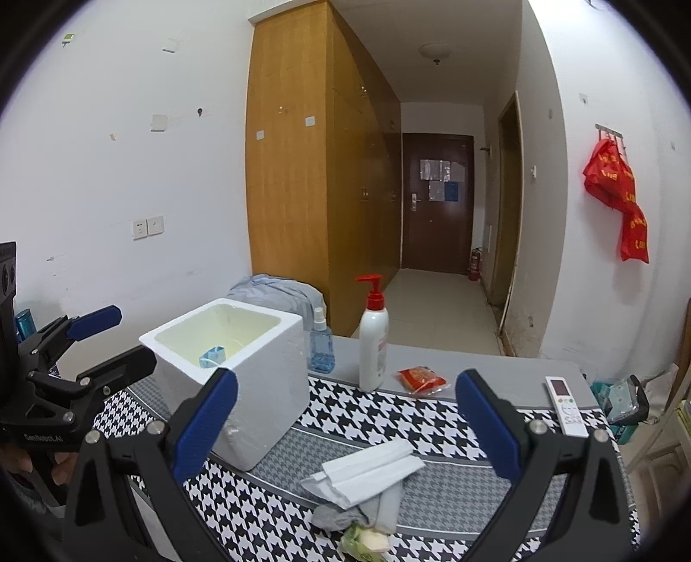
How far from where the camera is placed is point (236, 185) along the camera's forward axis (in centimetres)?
147.1

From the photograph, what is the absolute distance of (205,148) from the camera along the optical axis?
1.170 metres

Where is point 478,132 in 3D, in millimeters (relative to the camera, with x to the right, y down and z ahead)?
(1857, -2263, 2847)

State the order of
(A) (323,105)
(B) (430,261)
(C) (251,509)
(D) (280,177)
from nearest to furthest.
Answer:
(C) (251,509) < (A) (323,105) < (D) (280,177) < (B) (430,261)

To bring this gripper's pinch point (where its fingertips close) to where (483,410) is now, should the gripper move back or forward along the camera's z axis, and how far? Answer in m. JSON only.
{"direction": "back", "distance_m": 0.051}

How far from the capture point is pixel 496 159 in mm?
2316

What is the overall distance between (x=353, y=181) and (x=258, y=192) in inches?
26.08

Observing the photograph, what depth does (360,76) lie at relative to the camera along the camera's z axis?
159.6 centimetres

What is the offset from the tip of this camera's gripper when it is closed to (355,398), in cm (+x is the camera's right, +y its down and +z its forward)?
(1.5, 13.9, 29.4)

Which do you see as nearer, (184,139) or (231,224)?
(184,139)

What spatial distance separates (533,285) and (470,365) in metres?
1.266

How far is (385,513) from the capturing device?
190 mm

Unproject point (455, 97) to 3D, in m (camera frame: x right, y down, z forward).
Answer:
(1.485, -2.652, 2.610)

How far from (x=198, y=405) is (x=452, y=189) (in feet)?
12.705

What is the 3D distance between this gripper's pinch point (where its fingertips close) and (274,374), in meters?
0.209

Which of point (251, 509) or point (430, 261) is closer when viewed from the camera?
point (251, 509)

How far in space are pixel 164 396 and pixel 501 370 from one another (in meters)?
0.601

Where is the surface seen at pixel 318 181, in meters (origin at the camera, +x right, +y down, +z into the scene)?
(-0.156, -0.630, 1.388)

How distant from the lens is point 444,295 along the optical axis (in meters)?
2.916

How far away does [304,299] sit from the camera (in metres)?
1.479

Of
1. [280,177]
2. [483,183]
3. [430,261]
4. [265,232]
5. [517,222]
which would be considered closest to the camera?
[280,177]

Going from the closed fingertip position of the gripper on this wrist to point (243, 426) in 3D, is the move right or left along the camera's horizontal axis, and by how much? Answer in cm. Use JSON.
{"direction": "left", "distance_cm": 11.8}

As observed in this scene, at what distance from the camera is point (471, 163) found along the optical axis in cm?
305.6

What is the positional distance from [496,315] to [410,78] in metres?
2.822

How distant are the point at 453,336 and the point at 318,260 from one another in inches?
50.24

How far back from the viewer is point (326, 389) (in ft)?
1.464

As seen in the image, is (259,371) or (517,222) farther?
(517,222)
